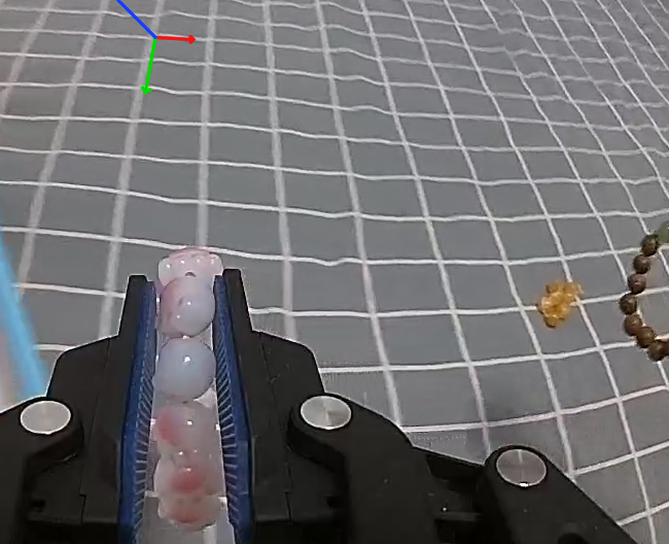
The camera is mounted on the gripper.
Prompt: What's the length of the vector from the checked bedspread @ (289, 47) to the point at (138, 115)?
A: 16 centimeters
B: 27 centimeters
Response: A

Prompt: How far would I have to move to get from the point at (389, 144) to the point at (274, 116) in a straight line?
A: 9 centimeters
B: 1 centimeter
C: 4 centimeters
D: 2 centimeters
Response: A

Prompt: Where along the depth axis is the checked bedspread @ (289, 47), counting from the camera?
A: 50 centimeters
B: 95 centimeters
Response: A

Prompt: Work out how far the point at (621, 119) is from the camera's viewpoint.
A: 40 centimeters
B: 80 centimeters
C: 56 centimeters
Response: C

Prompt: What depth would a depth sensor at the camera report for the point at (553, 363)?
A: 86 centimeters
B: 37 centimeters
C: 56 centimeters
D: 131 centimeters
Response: B

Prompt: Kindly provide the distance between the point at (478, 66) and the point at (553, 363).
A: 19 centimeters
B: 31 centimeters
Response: B

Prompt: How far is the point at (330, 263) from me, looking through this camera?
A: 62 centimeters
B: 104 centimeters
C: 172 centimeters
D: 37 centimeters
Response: D

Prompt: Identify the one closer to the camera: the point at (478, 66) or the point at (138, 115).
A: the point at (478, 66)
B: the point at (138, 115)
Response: B

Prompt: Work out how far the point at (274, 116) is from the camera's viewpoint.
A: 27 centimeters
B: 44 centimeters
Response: B

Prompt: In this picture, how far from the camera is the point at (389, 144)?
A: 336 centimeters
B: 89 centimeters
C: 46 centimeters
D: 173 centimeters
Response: C

